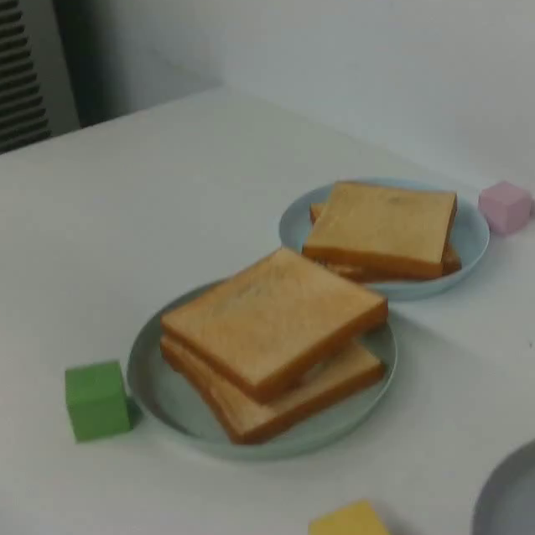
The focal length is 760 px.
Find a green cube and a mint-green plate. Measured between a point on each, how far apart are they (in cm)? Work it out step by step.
Green cube: at (97, 409), depth ~ 48.0 cm
Mint-green plate: at (161, 388), depth ~ 52.5 cm
Offset across the image ~ 2.9 cm
Depth offset = 52.5 - 48.0 = 4.5 cm
Straight-line distance = sqrt(offset across the image**2 + depth offset**2) = sqrt(2.9**2 + 4.5**2) = 5.4 cm
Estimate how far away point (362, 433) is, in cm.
49.4
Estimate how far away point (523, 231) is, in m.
0.698
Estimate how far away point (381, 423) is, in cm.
50.1
